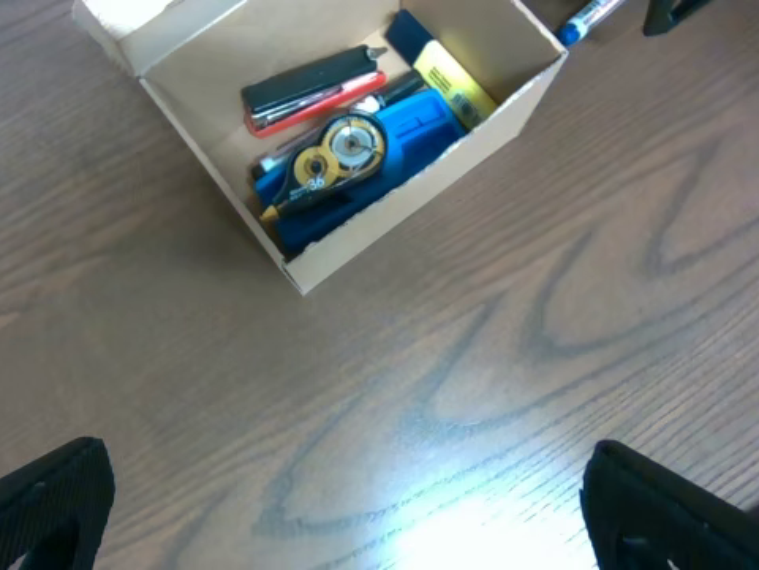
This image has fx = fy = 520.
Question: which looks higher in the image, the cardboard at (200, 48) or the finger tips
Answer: the cardboard at (200, 48)

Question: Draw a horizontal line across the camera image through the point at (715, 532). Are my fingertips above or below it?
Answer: above

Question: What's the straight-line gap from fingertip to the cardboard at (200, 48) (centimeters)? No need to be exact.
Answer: about 28 centimetres

